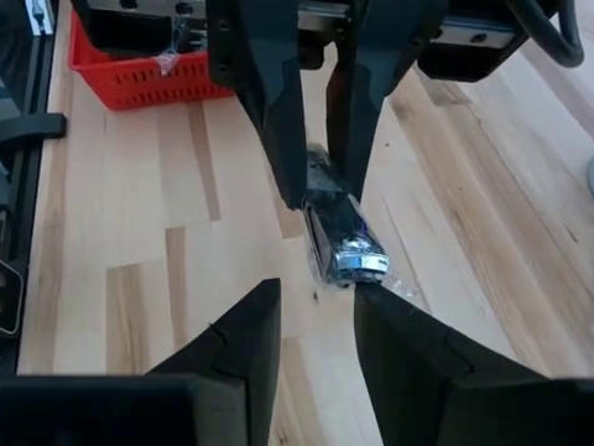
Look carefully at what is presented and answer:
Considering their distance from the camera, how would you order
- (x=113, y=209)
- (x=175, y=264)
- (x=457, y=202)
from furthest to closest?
(x=457, y=202) > (x=113, y=209) > (x=175, y=264)

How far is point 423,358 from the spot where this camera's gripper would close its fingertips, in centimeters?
4.6

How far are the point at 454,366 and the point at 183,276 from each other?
9.72 inches

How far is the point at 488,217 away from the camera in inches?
13.06

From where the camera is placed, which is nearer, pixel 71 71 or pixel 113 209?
pixel 113 209

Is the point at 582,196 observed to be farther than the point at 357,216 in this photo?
Yes

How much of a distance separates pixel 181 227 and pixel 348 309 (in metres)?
0.140

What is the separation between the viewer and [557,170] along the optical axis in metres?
0.364

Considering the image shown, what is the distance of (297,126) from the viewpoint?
0.133 metres

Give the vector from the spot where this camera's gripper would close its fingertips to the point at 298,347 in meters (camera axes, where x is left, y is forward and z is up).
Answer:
(0.005, 0.156, -0.063)

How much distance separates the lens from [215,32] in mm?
143

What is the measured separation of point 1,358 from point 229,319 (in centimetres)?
24.9

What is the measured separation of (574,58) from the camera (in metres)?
0.157

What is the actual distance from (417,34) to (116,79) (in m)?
0.271

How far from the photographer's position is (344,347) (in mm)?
268

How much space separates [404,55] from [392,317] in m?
0.111

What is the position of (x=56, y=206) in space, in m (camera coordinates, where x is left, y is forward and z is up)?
(0.191, 0.308, 0.013)

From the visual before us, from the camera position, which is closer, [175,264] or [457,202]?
[175,264]

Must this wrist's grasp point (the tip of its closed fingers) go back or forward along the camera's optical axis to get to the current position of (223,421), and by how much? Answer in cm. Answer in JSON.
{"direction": "back", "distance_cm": 6.4}

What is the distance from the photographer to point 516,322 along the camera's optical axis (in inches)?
11.24

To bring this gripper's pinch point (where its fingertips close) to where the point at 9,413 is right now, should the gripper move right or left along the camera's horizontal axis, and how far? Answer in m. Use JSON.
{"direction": "left", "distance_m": 0.032}

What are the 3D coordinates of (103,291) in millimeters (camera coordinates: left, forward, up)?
(136, 275, -48)

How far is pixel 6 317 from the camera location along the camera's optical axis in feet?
0.785

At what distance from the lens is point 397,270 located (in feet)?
0.986

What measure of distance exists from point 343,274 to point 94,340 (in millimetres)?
224

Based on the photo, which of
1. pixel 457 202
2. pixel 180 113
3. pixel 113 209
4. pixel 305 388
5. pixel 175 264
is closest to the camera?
pixel 305 388

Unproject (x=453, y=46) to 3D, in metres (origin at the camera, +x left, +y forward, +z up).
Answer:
(-0.073, 0.190, 0.082)
